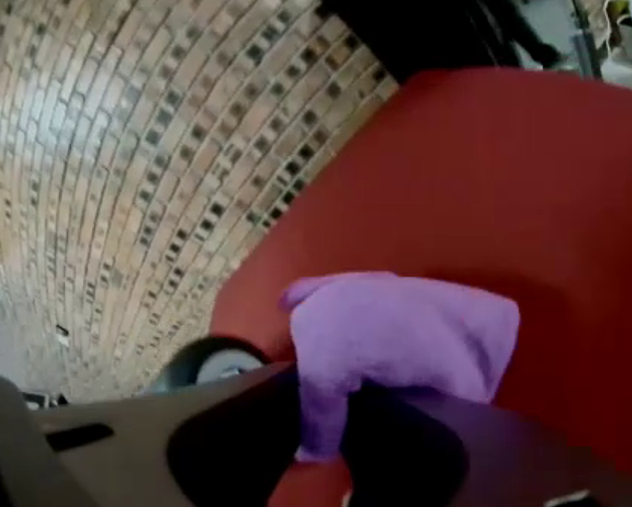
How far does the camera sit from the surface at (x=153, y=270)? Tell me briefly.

34.4 in from the camera.

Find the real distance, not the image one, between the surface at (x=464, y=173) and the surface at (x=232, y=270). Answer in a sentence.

My estimate is 35.8 in.

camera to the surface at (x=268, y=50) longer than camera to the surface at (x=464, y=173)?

Yep

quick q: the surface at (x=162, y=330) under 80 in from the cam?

Yep

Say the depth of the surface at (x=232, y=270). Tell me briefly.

Looks like 36.8 in.

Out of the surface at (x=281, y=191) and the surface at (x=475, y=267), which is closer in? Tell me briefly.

The surface at (x=475, y=267).

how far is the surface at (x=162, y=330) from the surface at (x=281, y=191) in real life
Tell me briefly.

Straight line: 41.0 in.

